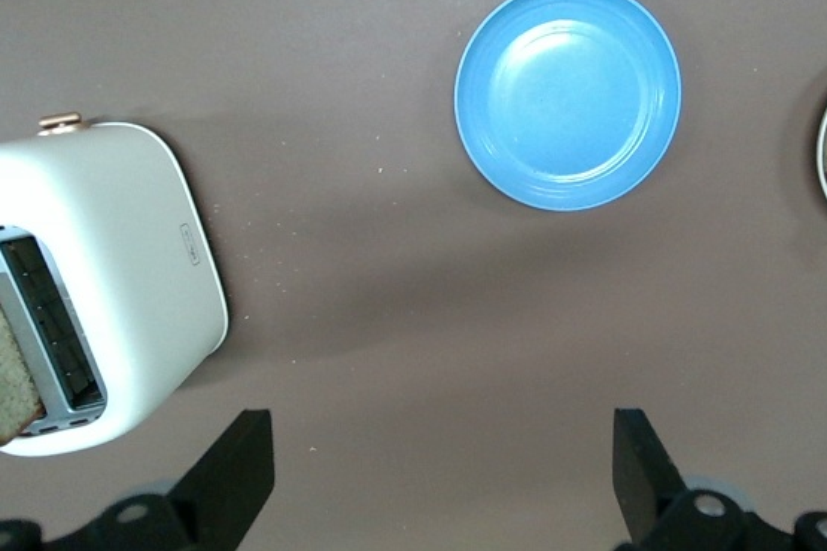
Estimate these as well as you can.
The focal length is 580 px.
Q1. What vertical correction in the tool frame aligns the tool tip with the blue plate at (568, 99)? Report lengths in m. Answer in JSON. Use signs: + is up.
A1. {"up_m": 0.124}

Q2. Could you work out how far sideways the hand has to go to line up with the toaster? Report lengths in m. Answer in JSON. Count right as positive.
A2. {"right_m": -0.243}

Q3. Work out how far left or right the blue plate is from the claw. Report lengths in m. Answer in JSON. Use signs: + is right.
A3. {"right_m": 0.087}

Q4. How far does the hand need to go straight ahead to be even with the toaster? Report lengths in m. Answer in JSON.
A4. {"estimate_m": 0.227}

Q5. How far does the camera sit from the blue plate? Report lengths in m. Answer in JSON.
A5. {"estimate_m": 0.516}

